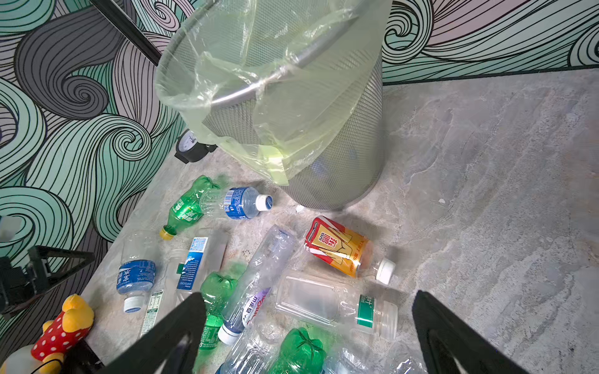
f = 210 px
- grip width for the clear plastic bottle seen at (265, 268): 2.0 inches.
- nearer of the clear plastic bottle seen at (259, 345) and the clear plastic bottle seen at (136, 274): The clear plastic bottle seen at (259, 345).
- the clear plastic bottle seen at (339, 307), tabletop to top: 2.4 inches.
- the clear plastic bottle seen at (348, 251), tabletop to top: 2.2 inches.
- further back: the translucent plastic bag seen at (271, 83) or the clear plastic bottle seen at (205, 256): The clear plastic bottle.
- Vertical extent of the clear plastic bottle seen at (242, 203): 2.5 inches.
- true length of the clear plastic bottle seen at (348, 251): 5.1 inches.
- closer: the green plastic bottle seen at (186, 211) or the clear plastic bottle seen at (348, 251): The clear plastic bottle.
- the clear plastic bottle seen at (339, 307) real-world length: 6.2 inches.
